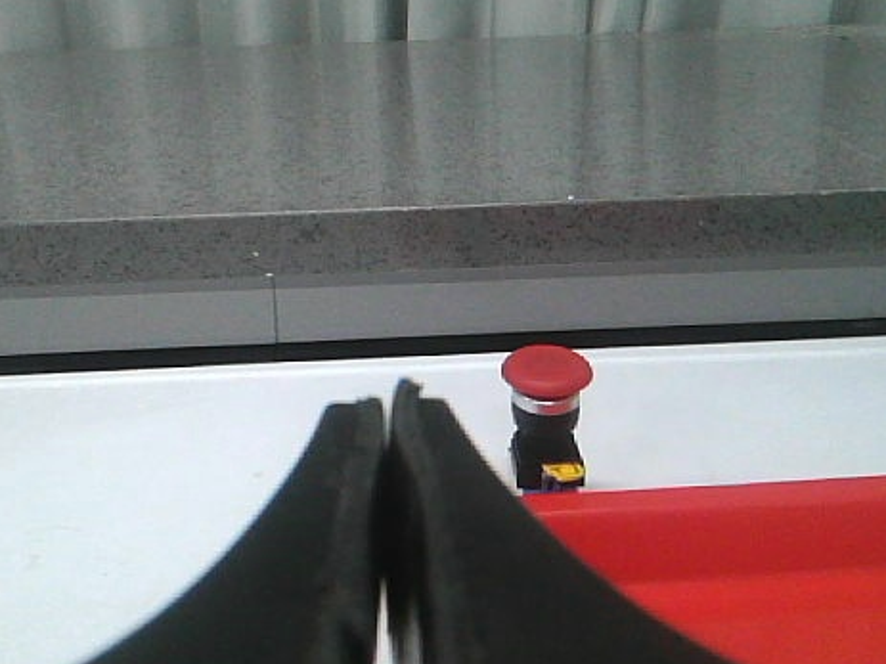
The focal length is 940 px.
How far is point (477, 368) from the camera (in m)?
0.558
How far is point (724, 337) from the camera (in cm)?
59.2
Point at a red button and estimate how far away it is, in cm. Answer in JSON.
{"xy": [542, 372], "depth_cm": 39.8}
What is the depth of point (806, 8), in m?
1.041
